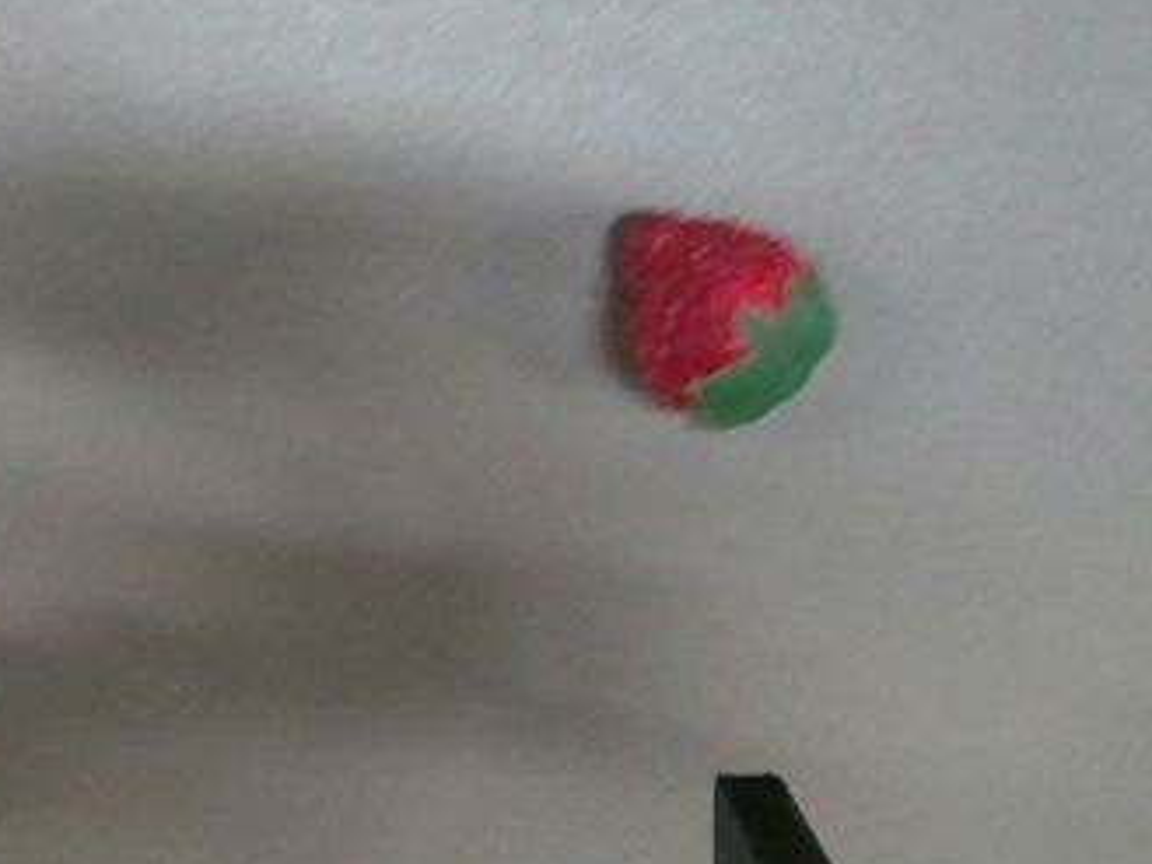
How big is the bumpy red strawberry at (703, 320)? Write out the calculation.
True span ~ 3.4 cm
Opposite edges: (621, 320), (835, 320)
Apparent span = 835 - 621 = 214 px
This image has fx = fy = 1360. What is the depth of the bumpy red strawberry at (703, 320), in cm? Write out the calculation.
Depth = focal length * true span / apparent span = 1360 * 3.4 / 214 = 21.6 cm
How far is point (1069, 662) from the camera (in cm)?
24.8
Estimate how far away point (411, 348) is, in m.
0.235
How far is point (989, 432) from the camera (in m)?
0.241
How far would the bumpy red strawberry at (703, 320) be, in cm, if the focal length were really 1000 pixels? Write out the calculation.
Depth = focal length * true span / apparent span = 1000 * 3.4 / 214 = 15.9 cm
